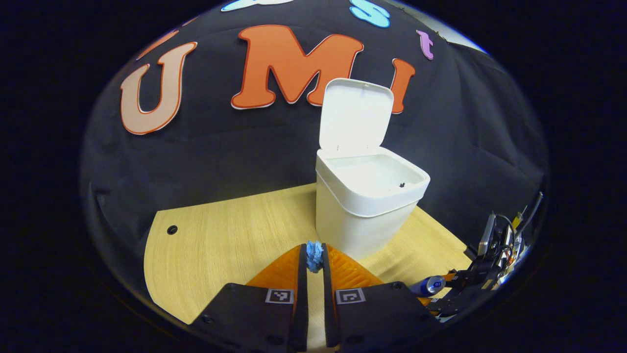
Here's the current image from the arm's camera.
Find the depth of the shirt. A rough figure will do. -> Not in frame.
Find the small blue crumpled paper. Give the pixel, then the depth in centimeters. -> x=314, y=254, 11 centimetres
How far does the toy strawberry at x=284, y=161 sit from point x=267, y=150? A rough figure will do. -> Not in view.
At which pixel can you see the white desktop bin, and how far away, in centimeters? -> x=360, y=211, 22 centimetres
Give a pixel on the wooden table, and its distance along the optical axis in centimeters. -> x=220, y=240, 40 centimetres
